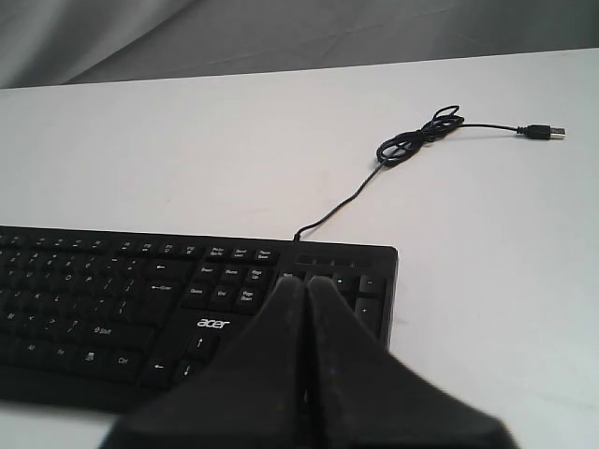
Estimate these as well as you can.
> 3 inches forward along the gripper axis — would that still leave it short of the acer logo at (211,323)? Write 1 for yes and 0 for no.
1
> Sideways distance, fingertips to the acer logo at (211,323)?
Around 5.7 centimeters left.
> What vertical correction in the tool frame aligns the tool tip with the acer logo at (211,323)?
It's 10.7 centimeters down.
